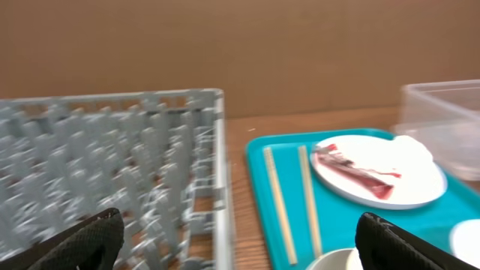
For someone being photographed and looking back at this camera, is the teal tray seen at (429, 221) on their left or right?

left

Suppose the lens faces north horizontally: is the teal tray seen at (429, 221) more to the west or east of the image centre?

east

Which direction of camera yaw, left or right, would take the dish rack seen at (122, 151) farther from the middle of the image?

right

